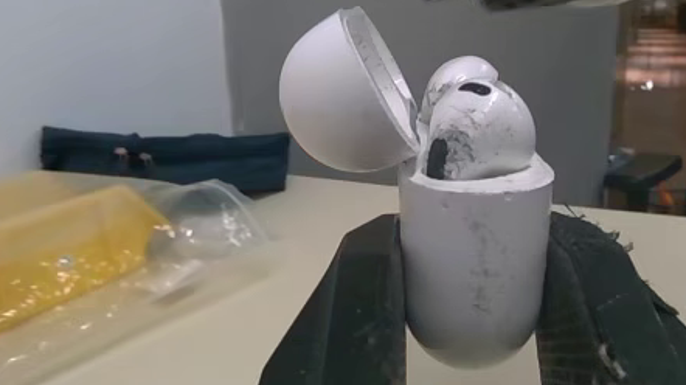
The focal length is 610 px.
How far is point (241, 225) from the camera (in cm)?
51.3
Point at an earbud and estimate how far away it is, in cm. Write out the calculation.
Pixel: (481, 132)
Edges: (429, 129), (534, 129)
Span in the image = 534 - 429 = 105 px
Physical span ~ 1.3 cm
Depth = focal length * physical span / span in the image = 610 * 1.3 / 105 = 7.6 cm
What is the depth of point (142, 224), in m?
0.493
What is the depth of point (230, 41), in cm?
92.5
